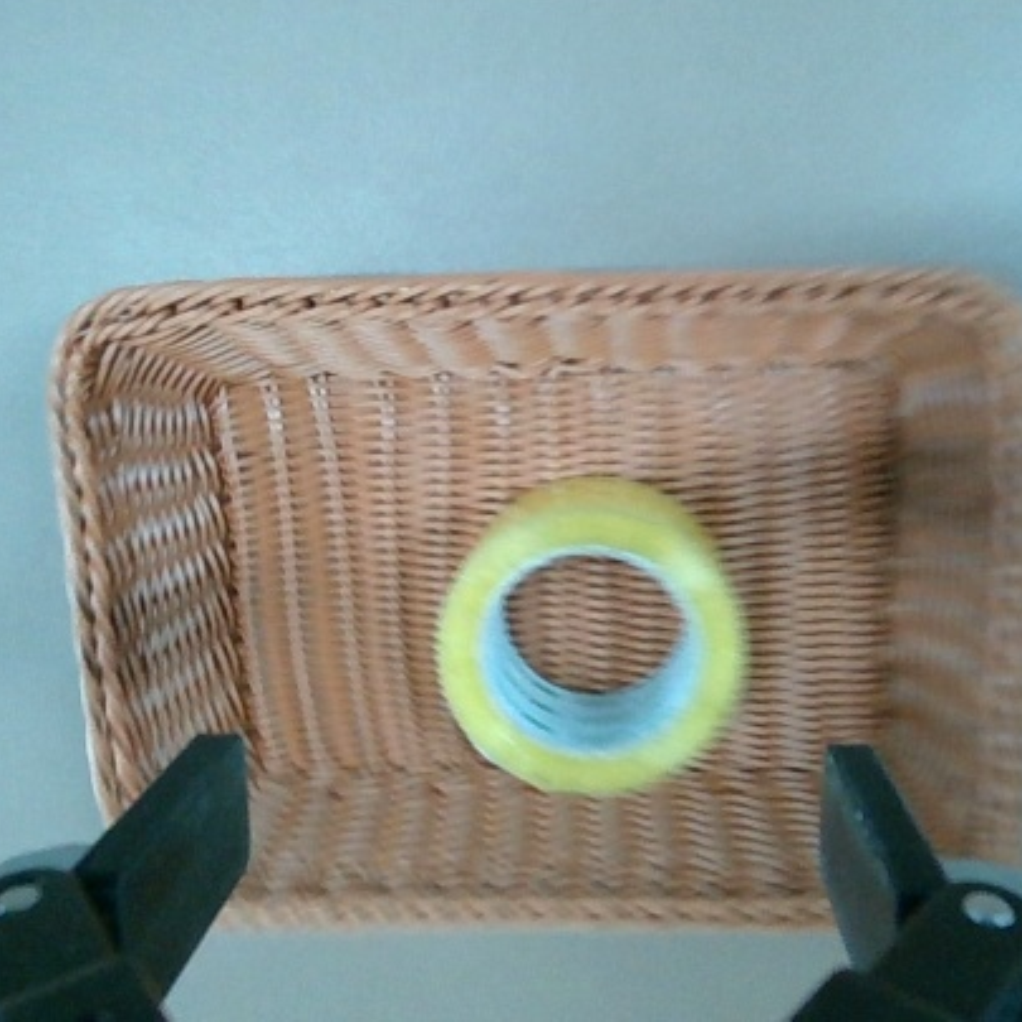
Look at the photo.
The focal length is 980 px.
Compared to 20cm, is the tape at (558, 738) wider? Nope.
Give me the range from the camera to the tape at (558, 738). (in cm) 37.2cm.
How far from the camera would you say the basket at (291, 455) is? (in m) Looks like 0.399m.
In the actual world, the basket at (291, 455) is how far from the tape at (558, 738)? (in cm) The distance is about 15.6cm.
